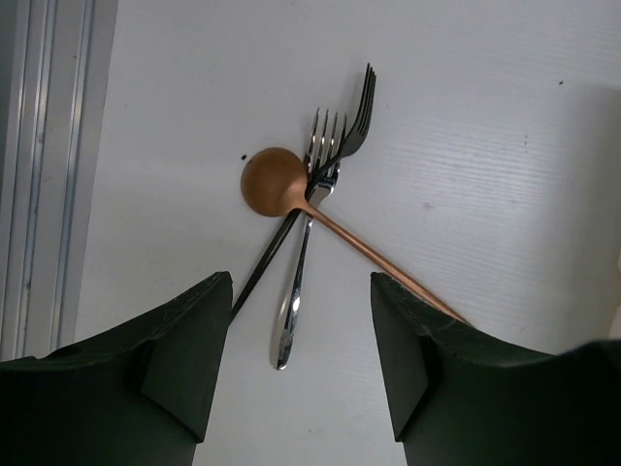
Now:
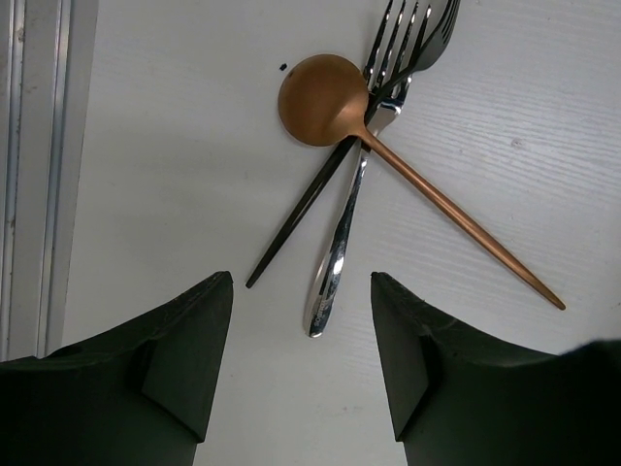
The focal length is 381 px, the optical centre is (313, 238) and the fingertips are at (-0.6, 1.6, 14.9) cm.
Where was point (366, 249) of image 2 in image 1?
[315, 295]
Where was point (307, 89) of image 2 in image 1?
[261, 174]
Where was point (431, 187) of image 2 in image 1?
[362, 244]
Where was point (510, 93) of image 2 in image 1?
[417, 169]
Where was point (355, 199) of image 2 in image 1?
[304, 256]
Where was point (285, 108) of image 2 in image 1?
[246, 187]
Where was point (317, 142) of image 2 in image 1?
[271, 213]
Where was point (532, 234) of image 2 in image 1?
[447, 276]
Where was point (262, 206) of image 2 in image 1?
[232, 262]
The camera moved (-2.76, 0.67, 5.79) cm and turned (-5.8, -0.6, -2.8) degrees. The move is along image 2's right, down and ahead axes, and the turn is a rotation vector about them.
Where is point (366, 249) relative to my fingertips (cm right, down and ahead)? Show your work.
Match in image 1: (315, 295)
Lens distortion: small
Corrected for the turn = (315, 295) rotated by (5.8, 0.6, 2.8) degrees = (317, 256)
Shift in x = 317 - 366 = -49 px
Pixels from centre = 317 - 313 = 4 px
Depth = (focal length * move right - pixels from centre * move ahead) / shift = (381 * (-2.76) - 4 * 5.79) / (-49) = (-1051.56 - 23.16) / (-49) = -1074.72 / (-49) = 21.9 cm
Right of the camera = (x - centre x) * depth / focal length = (366 - 313) * 21.9 / 381 = 3.0 cm
Down from the camera = (y - centre y) * depth / focal length = (249 - 238) * 21.9 / 381 = 0.6 cm
From the fingertips = (right, down, depth) - fingertips = (3.0, 0.6, 21.9) - (-0.6, 1.6, 14.9) = (3.6, -1.0, 7.0) cm
Between the fingers? no
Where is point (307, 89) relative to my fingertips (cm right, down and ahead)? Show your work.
Match in image 1: (261, 174)
Lens distortion: small
Corrected for the turn = (261, 174) rotated by (5.8, 0.6, 2.8) degrees = (268, 131)
Shift in y = 131 - 89 = 42 px
Pixels from centre = 131 - 238 = -107 px
Depth = (focal length * move down - pixels from centre * move ahead) / shift = (381 * 0.67 - (-107) * 5.79) / 42 = (255.27 - (-619.53)) / 42 = 874.8 / 42 = 20.8 cm
Right of the camera = (x - centre x) * depth / focal length = (307 - 313) * 20.8 / 381 = -0.3 cm
Down from the camera = (y - centre y) * depth / focal length = (89 - 238) * 20.8 / 381 = -8.1 cm
From the fingertips = (right, down, depth) - fingertips = (-0.3, -8.1, 20.8) - (-0.6, 1.6, 14.9) = (0.3, -9.7, 5.9) cm
Between the fingers? no
